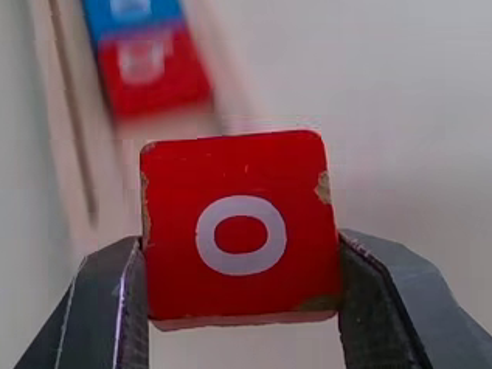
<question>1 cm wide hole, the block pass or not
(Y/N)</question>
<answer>N.</answer>
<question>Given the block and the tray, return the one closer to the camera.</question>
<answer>The block.</answer>
